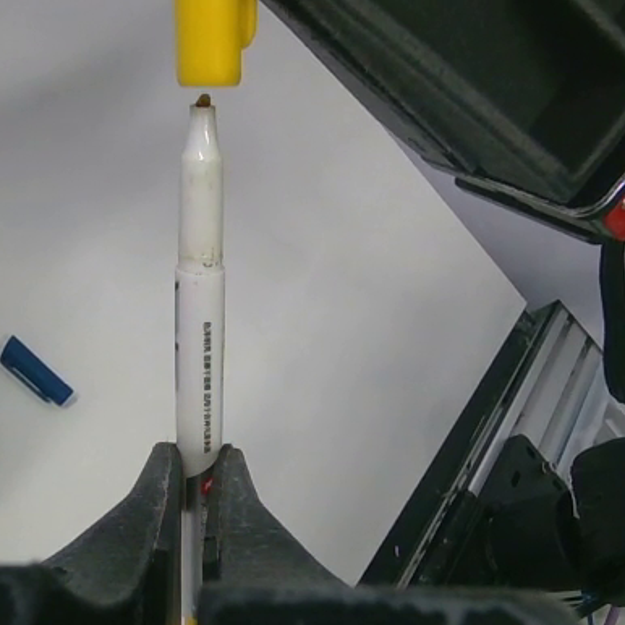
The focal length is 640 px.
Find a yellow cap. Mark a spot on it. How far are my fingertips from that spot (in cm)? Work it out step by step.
Where the fingertips would meet: at (236, 468), depth: about 14.9 cm
Yellow cap: at (212, 41), depth: about 10.1 cm
Forward = object depth - fingertip depth = 10.1 - 14.9 = -4.8 cm
Right of the fingertips: about -0.4 cm
Down from the fingertips: about -7.4 cm
Total distance = sqrt(forward^2 + right^2 + down^2) = sqrt((-4.8)^2 + (-0.4)^2 + (-7.4)^2) = 8.8 cm
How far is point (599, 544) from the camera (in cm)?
35.3
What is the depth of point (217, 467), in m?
0.137
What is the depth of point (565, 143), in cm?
11.0
